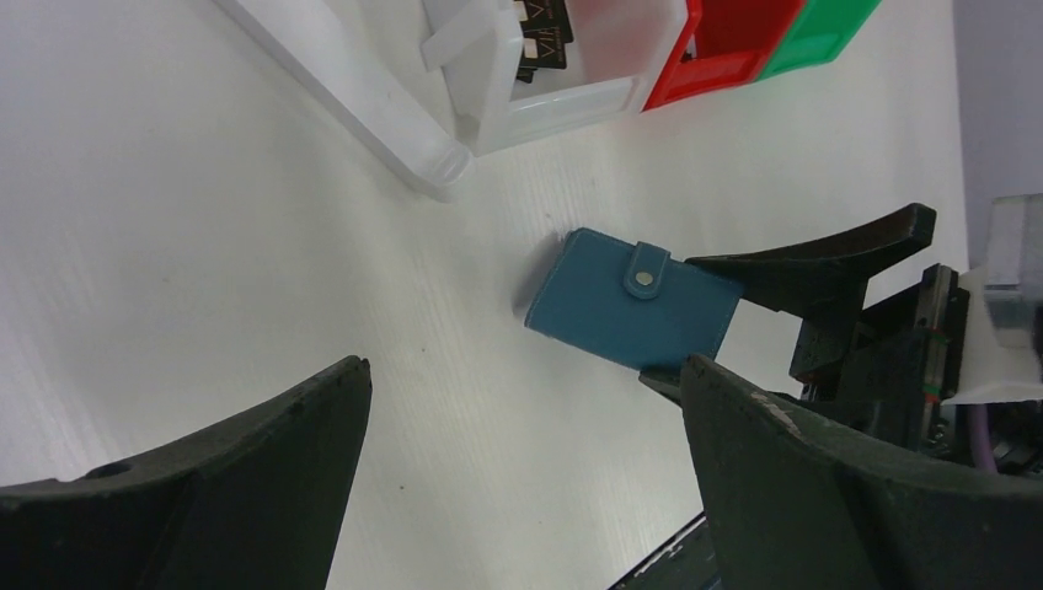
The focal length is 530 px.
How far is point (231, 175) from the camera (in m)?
0.237
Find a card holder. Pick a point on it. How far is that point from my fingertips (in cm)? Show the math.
Where the fingertips would meet: at (523, 363), depth ≈ 14.9 cm
Card holder: at (627, 304), depth ≈ 30.2 cm
Forward = object depth − fingertip depth = 30.2 − 14.9 = 15.3 cm
Right of the fingertips ≈ 5.7 cm
Down from the fingertips ≈ -1.4 cm
Straight-line distance = √(forward² + right² + down²) = √(15.3² + 5.7² + (-1.4)²) = 16.4 cm
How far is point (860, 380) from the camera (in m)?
0.234
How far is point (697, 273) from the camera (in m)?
0.305
